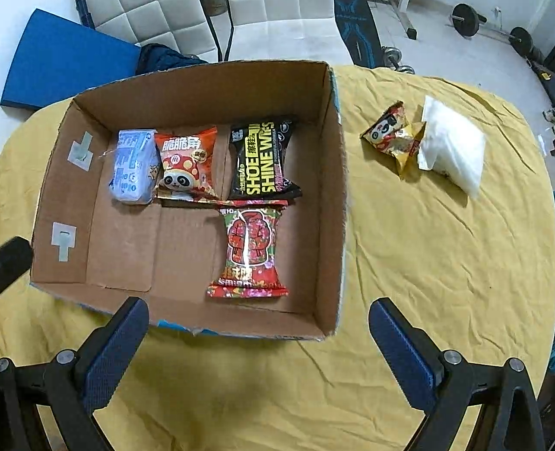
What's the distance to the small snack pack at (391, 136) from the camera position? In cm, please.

Roughly 29.4 cm

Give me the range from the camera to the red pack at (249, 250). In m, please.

Roughly 0.275 m

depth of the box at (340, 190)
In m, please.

Roughly 0.216 m

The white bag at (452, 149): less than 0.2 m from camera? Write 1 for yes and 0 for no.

0

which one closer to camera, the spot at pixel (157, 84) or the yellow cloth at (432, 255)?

The spot at pixel (157, 84)

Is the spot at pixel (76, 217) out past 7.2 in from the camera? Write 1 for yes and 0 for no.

1

